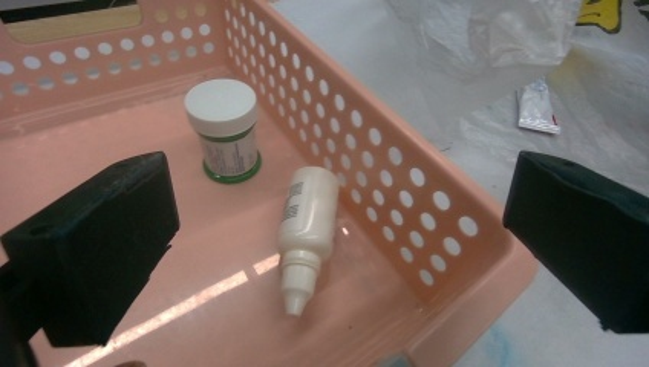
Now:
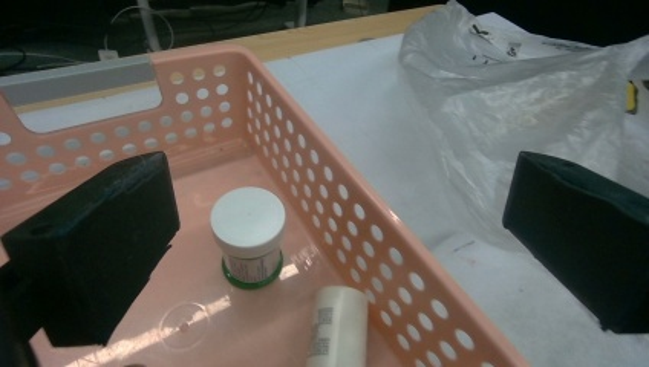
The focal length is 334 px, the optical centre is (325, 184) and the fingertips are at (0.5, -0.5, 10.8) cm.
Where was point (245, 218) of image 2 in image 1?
[219, 100]
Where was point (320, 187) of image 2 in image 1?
[302, 90]
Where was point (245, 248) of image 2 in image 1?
[219, 123]
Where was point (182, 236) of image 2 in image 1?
[165, 144]
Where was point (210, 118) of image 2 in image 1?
[191, 41]
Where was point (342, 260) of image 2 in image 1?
[317, 154]
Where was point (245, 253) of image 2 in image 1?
[219, 129]
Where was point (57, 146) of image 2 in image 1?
[43, 58]
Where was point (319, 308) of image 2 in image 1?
[291, 185]
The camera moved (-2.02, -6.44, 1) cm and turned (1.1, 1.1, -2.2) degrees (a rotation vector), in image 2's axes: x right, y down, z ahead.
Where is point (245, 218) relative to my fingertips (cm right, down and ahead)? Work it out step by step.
Match in image 1: (219, 100)
Lens distortion: small
Without the rotation = (219, 100) rotated by (-1.1, -1.1, 2.2) degrees = (216, 102)
Shift in y = 102 - 218 = -116 px
Pixels from centre = 102 - 184 = -82 px
Depth = (focal length × move down - pixels from centre × move ahead) / shift = (334 × (-6.44) - (-82) × 1) / (-116) = (-2150.96 - (-82)) / (-116) = -2068.96 / (-116) = 17.8 cm
Right of the camera = (x - centre x) × depth / focal length = (245 - 325) × 17.8 / 334 = -4.3 cm
Down from the camera = (y - centre y) × depth / focal length = (218 - 184) × 17.8 / 334 = 1.8 cm
From the fingertips = (right, down, depth) - fingertips = (-4.3, 1.8, 17.8) - (0.5, -0.5, 10.8) = (-4.8, 2.3, 7.0) cm
Between the fingers? no
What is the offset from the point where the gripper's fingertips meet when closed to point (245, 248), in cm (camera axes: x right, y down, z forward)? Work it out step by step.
Match in image 1: (219, 123)
Lens distortion: small
Without the rotation = (219, 123) rotated by (-1.1, -1.1, 2.2) degrees = (215, 125)
Shift in y = 125 - 248 = -123 px
Pixels from centre = 125 - 184 = -59 px
Depth = (focal length × move down - pixels from centre × move ahead) / shift = (334 × (-6.44) - (-59) × 1) / (-123) = (-2150.96 - (-59)) / (-123) = -2091.96 / (-123) = 17.0 cm
Right of the camera = (x - centre x) × depth / focal length = (245 - 325) × 17.0 / 334 = -4.1 cm
Down from the camera = (y - centre y) × depth / focal length = (248 - 184) × 17.0 / 334 = 3.3 cm
From the fingertips = (right, down, depth) - fingertips = (-4.1, 3.3, 17.0) - (0.5, -0.5, 10.8) = (-4.6, 3.8, 6.2) cm
Between the fingers? no
